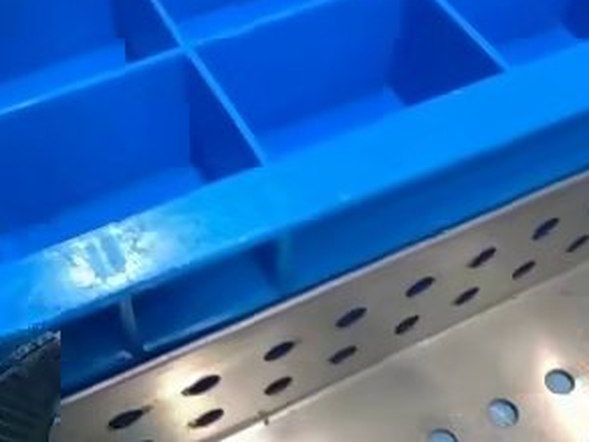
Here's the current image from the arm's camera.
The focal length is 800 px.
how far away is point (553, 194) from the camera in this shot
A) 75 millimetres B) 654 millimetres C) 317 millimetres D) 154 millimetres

D)

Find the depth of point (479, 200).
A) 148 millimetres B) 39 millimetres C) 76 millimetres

A)

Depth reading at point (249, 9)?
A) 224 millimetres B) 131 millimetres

A)

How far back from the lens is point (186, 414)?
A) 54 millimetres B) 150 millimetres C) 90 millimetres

B)

